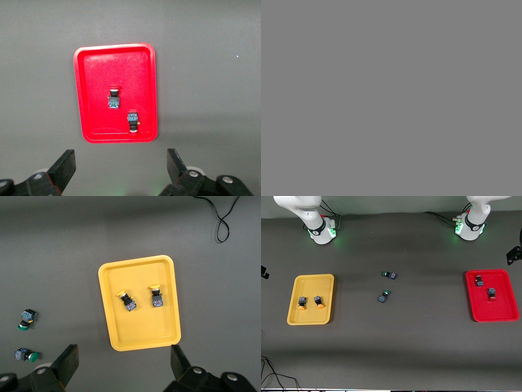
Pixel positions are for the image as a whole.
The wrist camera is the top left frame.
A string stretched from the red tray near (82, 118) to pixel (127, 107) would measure 0.16m.
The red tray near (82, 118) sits 0.57m from the camera.
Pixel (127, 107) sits 0.56m from the camera.
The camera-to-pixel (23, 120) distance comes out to 0.60m.
